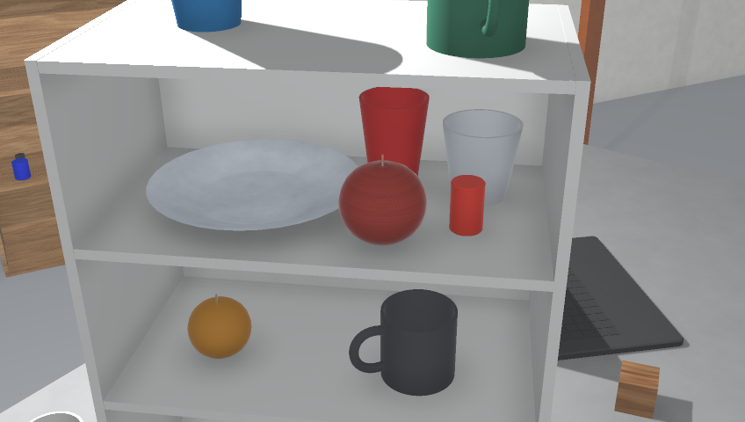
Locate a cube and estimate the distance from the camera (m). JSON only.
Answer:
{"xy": [637, 389], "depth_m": 1.074}

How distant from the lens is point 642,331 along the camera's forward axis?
1240mm

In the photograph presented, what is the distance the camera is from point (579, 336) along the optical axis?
4.027ft

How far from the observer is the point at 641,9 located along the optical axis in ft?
12.724

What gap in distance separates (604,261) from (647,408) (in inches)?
15.05

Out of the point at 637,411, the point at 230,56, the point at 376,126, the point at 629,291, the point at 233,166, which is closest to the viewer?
the point at 230,56

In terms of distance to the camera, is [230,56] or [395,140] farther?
[395,140]

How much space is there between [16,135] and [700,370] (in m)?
2.248

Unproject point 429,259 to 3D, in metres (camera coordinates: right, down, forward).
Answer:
(0.050, 0.043, 0.738)

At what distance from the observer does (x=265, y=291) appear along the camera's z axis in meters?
1.019

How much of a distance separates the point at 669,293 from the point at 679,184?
17.34 inches

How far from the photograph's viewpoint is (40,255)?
8.862ft

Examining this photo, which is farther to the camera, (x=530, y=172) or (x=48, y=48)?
(x=530, y=172)

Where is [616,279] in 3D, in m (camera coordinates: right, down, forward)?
(0.402, 0.112, 1.370)

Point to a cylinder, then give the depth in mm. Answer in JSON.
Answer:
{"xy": [466, 205], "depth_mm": 760}

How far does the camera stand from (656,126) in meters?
3.723

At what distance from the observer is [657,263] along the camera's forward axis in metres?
1.438

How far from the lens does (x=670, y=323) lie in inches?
50.34

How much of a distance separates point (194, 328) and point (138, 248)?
14.7cm
